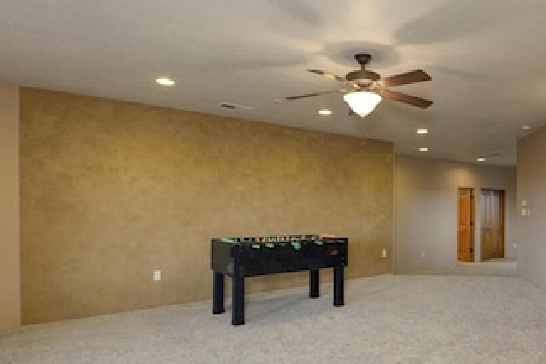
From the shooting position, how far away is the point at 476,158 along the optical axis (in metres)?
8.39

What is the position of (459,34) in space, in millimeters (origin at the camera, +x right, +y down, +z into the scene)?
(1326, -1039, 2636)

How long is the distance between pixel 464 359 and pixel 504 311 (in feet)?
5.54

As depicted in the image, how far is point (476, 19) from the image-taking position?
7.89 ft

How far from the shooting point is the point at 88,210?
5.04 m

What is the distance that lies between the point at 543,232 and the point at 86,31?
5.74m

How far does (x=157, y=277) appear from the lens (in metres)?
5.25

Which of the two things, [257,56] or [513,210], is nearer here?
[257,56]

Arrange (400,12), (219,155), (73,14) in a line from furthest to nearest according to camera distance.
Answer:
(219,155)
(73,14)
(400,12)

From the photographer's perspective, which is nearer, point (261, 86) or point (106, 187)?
point (261, 86)

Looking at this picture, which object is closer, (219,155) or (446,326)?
(446,326)

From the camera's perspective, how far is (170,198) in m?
5.37

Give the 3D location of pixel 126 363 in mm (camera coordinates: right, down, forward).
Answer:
(-1083, 1450, 3379)

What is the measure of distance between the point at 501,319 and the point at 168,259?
13.2ft

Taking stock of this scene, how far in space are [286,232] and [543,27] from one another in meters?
4.29

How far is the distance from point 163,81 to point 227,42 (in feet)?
4.34

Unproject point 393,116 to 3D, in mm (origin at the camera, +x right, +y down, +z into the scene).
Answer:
(1649, -862, 5106)

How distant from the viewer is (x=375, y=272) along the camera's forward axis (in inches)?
263

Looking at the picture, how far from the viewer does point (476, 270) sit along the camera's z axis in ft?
24.4

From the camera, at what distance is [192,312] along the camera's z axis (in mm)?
4827

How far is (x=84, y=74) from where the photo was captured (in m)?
4.31

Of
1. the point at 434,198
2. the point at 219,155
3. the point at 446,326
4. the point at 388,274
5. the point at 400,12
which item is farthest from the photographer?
the point at 434,198

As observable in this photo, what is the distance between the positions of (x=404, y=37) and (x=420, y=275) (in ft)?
16.7
